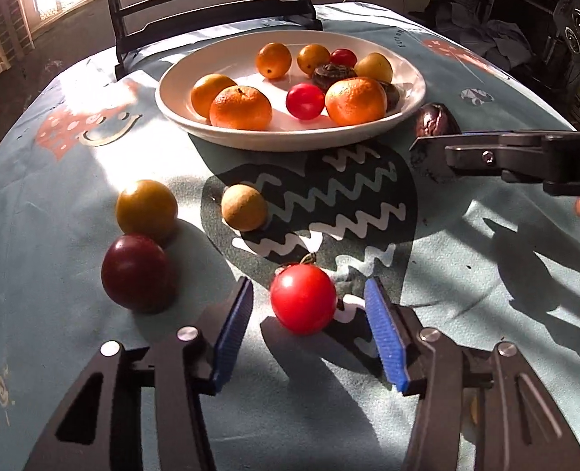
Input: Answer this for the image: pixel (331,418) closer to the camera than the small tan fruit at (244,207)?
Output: Yes
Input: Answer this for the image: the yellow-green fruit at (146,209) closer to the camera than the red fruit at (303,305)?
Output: No
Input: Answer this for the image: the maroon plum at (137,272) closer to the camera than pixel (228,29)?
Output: Yes
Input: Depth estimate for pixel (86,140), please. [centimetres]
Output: 21.4 centimetres
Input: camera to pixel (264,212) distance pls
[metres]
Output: 0.153 metres
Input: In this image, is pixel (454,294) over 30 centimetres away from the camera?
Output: No
